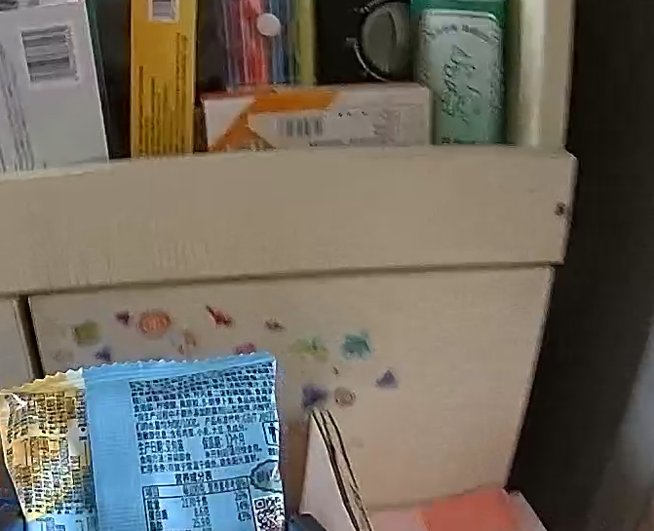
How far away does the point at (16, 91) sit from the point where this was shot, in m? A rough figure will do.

Close to 0.28 metres.

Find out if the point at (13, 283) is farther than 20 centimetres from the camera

Yes.

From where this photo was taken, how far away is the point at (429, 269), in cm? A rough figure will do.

I'd say 35 centimetres.

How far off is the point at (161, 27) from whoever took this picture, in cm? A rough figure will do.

About 31 centimetres.

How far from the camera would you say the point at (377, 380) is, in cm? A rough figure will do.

Around 38 centimetres.

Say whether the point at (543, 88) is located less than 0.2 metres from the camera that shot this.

No.

